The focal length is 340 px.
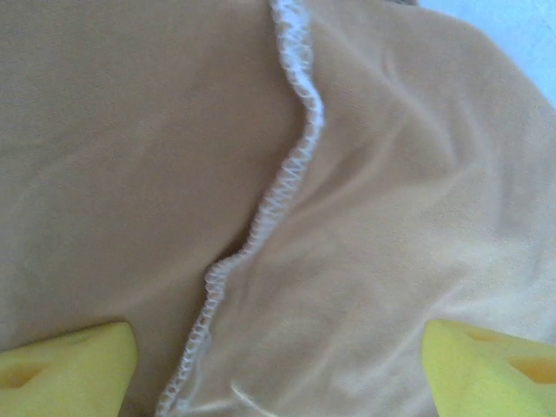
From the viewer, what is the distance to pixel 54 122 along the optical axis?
75 mm

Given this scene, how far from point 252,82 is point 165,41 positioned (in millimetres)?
23

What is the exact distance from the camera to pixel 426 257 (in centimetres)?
12.7

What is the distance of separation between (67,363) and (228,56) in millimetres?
77

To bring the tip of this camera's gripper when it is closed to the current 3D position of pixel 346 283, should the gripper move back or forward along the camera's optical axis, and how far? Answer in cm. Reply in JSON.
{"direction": "forward", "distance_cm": 2.3}

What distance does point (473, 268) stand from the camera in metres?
0.14

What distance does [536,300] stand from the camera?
160mm

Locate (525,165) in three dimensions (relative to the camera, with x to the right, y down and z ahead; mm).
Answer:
(99, -17, 133)

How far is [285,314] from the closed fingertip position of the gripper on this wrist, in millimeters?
18

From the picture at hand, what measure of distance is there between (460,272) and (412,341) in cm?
3.4

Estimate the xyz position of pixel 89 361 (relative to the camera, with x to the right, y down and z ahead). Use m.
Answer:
(-0.040, 0.033, 0.073)

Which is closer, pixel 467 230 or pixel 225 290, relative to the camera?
pixel 225 290

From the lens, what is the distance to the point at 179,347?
0.10 metres

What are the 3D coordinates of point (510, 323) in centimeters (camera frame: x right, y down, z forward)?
(11.0, 5.3, 15.7)

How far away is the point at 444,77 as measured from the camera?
0.356ft

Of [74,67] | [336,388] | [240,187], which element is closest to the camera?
[74,67]

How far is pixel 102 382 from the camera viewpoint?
0.08 metres

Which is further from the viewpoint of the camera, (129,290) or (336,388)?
(336,388)

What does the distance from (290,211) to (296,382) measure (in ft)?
0.21

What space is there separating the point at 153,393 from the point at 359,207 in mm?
85

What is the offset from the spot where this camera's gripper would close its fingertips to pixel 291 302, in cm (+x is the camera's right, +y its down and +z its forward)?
(0.5, -0.5, 1.7)

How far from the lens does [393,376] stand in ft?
0.45

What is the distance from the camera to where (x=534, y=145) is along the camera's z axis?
0.432 ft

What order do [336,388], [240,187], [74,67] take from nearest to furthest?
[74,67] → [240,187] → [336,388]

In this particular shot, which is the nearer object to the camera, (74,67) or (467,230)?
(74,67)

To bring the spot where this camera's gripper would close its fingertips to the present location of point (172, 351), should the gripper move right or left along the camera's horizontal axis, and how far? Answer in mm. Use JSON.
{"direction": "left", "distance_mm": 30}
